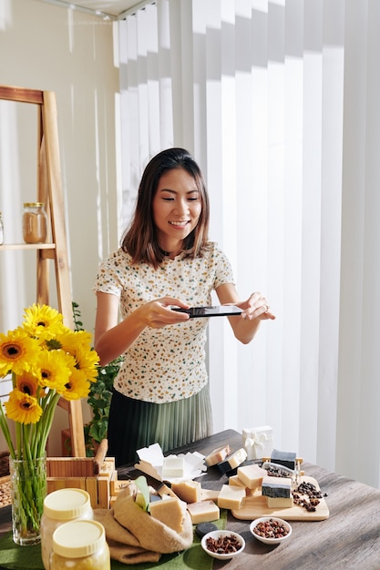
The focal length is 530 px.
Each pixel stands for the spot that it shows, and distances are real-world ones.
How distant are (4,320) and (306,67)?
6.69 ft

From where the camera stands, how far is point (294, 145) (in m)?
2.15

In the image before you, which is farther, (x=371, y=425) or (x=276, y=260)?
(x=276, y=260)

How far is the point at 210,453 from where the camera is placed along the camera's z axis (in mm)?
1503

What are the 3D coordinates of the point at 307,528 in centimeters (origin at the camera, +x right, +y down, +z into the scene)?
(26, 53, 115)

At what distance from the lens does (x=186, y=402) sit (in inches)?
72.4

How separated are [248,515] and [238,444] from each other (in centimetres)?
38

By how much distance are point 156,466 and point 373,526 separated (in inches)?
21.0

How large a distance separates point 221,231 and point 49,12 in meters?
1.65

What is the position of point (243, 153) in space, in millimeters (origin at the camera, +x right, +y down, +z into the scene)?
(243, -595, 2393)

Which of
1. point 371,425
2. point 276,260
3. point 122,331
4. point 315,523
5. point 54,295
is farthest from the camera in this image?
point 54,295

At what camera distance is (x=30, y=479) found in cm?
107

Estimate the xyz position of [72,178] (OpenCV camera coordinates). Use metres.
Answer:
(-0.71, -0.65, 3.20)

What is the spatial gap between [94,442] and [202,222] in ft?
5.70

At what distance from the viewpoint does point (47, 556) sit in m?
0.96

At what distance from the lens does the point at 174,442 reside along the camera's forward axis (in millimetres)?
1796

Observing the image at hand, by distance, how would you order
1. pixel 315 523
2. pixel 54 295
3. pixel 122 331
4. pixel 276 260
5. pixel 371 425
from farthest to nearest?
1. pixel 54 295
2. pixel 276 260
3. pixel 371 425
4. pixel 122 331
5. pixel 315 523

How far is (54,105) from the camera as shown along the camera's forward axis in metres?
2.42

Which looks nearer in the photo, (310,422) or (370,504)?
(370,504)

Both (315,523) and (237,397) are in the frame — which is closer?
(315,523)

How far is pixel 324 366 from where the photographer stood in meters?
2.06

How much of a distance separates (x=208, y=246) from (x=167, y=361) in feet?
1.46

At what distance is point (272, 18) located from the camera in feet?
7.05
